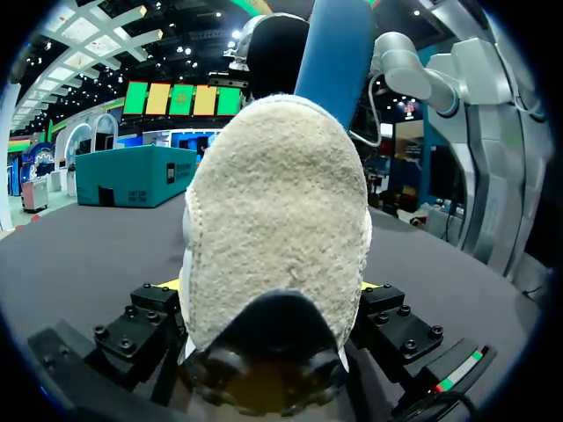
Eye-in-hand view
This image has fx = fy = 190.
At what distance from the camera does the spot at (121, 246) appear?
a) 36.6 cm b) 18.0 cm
b) 18.0 cm
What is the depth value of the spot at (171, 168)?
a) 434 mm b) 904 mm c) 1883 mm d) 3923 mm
a) 434 mm
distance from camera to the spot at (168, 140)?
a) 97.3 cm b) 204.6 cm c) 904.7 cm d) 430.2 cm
d) 430.2 cm
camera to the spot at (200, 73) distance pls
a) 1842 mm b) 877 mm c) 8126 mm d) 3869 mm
d) 3869 mm
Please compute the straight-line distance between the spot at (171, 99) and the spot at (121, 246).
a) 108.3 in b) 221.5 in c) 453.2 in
b) 221.5 in
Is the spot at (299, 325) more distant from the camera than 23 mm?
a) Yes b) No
a) Yes
